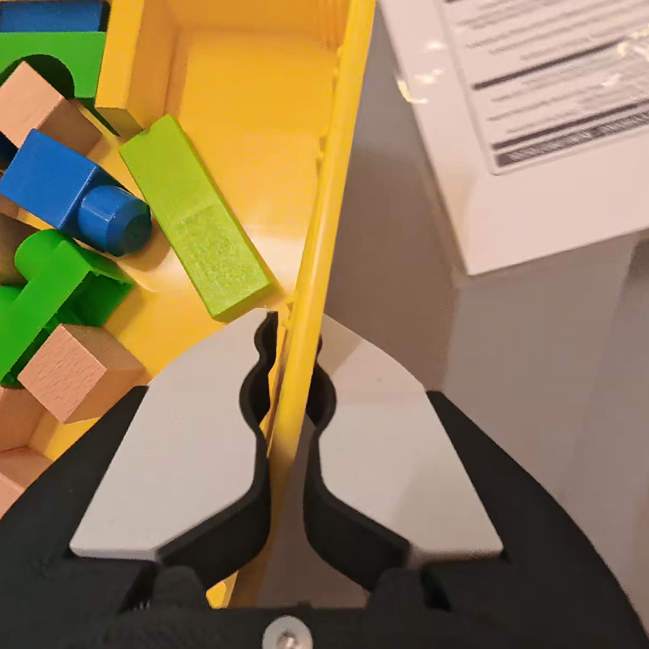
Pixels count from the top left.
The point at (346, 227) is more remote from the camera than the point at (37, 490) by 19 centimetres.
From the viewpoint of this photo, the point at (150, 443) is 8 centimetres away.
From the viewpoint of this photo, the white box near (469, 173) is 26 centimetres away.
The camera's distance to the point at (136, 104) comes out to 18 centimetres.
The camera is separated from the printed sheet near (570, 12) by 27 centimetres.
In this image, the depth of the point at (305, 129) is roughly 20 centimetres.
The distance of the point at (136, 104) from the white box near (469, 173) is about 18 centimetres.
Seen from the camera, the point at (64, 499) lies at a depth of 7 centimetres.
